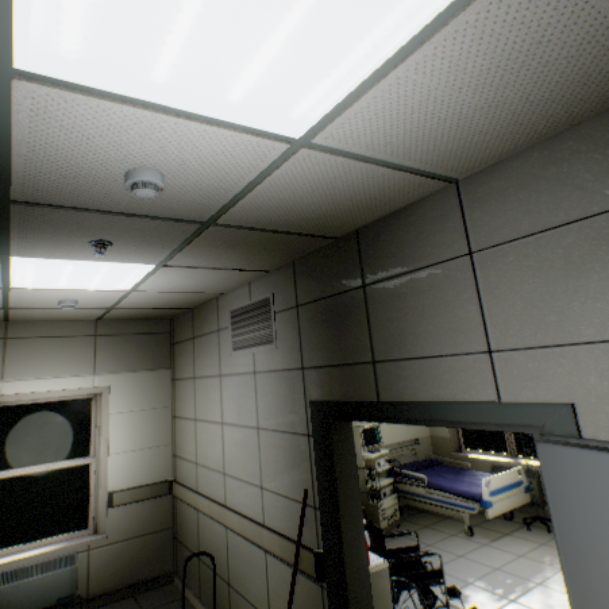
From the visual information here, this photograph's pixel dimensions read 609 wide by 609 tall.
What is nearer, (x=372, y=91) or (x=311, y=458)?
(x=372, y=91)

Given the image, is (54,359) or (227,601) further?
(54,359)

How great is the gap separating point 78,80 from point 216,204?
1.06m

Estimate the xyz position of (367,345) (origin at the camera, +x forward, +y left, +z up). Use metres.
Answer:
(2.83, -0.40, -0.24)

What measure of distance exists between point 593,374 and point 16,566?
5.91 metres

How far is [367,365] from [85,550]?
4609 mm

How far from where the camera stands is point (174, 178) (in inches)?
73.9

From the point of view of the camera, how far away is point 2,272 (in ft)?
10.2

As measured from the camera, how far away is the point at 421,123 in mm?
1614

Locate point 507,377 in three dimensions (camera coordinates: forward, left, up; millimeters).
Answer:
(2061, -926, -321)

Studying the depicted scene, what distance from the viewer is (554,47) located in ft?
4.12

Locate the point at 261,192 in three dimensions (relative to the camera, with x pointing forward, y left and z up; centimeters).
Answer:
(211, 22, 57)

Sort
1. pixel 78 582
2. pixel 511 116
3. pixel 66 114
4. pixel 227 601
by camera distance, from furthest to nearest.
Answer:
1. pixel 78 582
2. pixel 227 601
3. pixel 511 116
4. pixel 66 114

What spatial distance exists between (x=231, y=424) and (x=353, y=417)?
76.7 inches

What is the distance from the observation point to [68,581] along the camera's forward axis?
5.11 meters

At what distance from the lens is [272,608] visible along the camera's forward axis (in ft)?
12.5

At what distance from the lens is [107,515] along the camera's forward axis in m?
5.51

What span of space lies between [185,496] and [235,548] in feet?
4.30

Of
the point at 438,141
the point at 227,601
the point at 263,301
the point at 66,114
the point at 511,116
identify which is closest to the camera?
the point at 66,114

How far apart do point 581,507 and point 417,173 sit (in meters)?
1.50

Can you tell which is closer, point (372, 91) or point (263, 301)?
point (372, 91)

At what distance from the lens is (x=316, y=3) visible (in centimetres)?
100

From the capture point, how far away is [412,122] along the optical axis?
1598 mm
